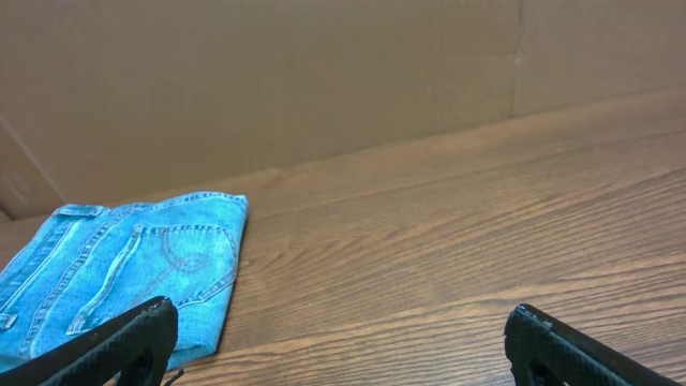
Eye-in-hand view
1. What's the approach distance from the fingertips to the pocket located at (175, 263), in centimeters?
About 21.8 cm along the axis.
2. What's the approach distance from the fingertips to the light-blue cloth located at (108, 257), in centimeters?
About 22.9 cm along the axis.
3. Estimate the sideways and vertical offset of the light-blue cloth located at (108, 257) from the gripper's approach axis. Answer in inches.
Move 9.9 in left and 5.9 in down.
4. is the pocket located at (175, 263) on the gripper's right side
Nope.
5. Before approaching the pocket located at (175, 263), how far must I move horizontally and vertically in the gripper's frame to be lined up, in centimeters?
Move 17.3 cm left and 14.9 cm down.
